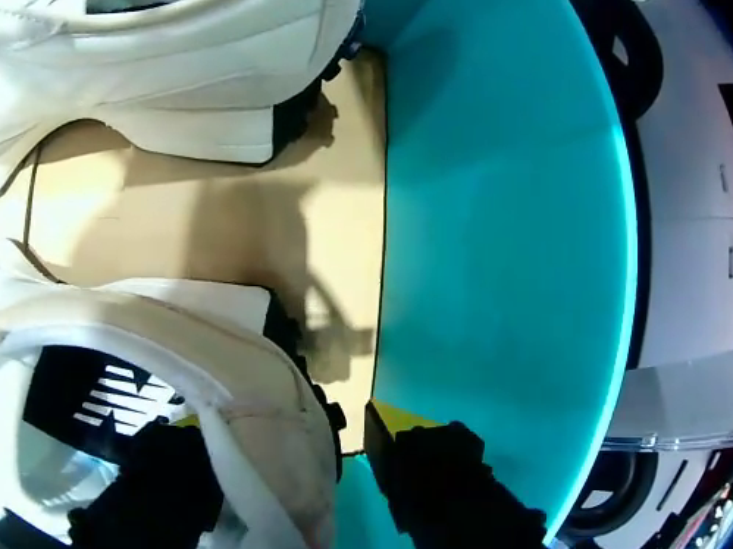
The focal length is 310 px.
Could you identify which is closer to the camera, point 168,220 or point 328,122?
point 168,220

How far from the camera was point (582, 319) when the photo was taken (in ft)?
0.219

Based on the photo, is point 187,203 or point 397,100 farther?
point 397,100

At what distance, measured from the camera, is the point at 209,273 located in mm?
141

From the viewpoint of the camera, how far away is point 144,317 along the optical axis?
0.203 feet

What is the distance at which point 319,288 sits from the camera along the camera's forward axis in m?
0.163

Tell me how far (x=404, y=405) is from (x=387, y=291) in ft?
0.203

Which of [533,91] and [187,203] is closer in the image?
[533,91]

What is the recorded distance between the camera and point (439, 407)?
0.383 ft

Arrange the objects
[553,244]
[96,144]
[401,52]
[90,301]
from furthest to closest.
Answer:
1. [401,52]
2. [96,144]
3. [553,244]
4. [90,301]

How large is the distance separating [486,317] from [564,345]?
1.30 inches

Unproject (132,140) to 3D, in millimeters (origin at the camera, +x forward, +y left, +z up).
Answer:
(110, 110, 69)

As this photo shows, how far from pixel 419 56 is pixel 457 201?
94mm

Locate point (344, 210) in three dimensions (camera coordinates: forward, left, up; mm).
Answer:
(168, 12, 35)

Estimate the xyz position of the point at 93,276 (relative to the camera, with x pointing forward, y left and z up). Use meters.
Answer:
(0.113, 0.137, 0.001)

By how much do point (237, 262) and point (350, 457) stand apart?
133mm

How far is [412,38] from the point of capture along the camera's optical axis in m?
0.145

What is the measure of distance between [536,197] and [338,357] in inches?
5.07

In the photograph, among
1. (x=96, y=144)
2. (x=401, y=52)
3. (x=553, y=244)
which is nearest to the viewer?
(x=553, y=244)

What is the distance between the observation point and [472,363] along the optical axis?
10.4cm

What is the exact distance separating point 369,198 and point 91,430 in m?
0.179

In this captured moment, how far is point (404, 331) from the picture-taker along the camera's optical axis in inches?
5.93

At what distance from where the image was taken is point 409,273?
150 millimetres
